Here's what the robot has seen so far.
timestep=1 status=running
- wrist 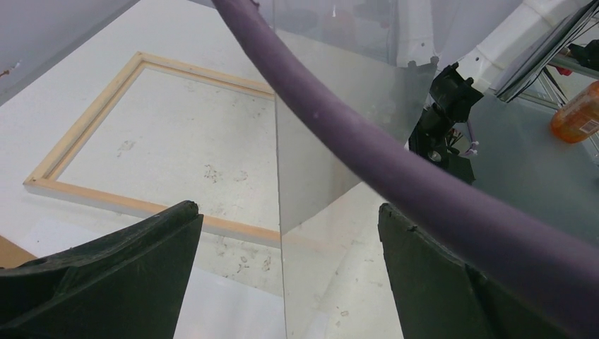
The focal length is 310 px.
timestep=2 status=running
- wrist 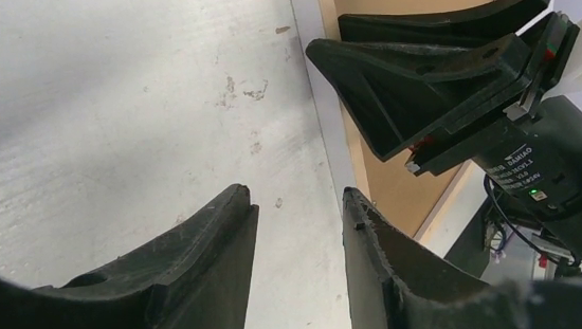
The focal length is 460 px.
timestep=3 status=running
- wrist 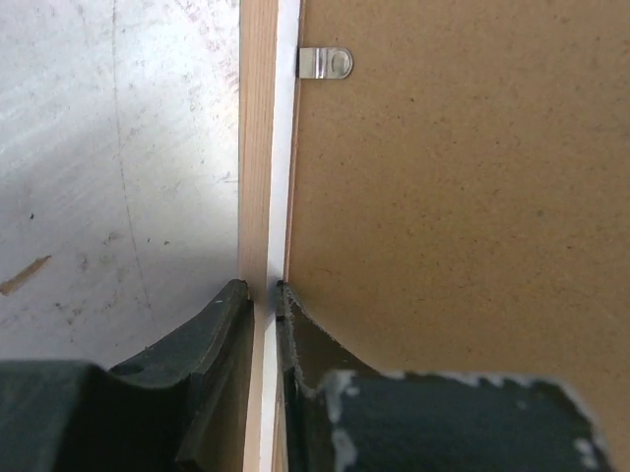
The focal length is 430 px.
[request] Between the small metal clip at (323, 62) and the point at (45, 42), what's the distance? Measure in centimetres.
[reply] 7.8
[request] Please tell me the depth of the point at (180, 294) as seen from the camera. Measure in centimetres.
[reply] 13.1
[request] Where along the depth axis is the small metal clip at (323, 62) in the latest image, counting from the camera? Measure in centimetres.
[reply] 13.2
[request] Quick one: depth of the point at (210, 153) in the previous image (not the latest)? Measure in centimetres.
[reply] 24.8
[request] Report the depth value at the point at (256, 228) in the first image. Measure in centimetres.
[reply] 45.0
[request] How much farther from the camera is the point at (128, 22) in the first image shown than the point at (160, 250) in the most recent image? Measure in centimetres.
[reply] 56.5
